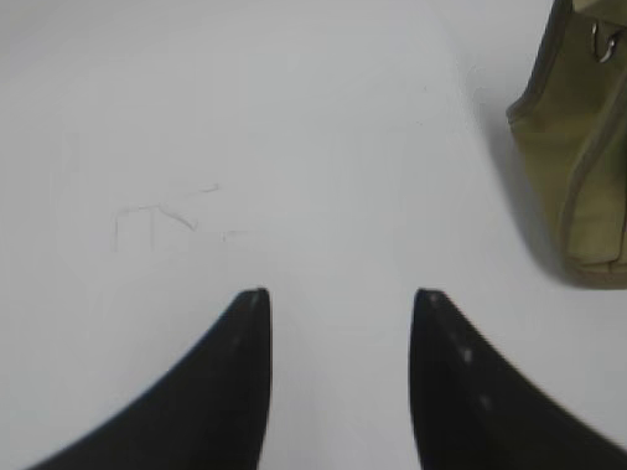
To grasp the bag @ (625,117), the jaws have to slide right.
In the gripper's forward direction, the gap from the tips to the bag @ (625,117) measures 8.6 inches.
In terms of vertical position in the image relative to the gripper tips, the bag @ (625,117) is further up.
